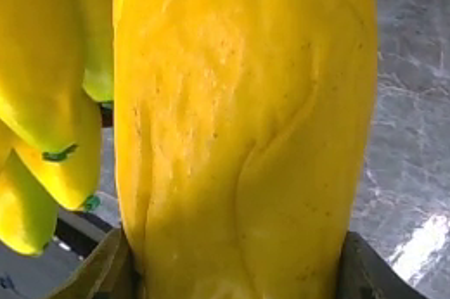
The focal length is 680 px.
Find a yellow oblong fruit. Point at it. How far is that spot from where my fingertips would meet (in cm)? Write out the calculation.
Where the fingertips would meet: pixel (240, 245), depth ≈ 14.9 cm
Yellow oblong fruit: pixel (244, 80), depth ≈ 10.5 cm
Ahead = object depth − fingertip depth = 10.5 − 14.9 = -4.4 cm
Right of the fingertips ≈ 0.1 cm
Down from the fingertips ≈ -3.2 cm
Distance = √(ahead² + right² + down²) = √((-4.4)² + 0.1² + (-3.2)²) = 5.4 cm
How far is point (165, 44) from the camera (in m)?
0.106
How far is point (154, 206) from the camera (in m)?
0.119
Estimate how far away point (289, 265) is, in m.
0.121
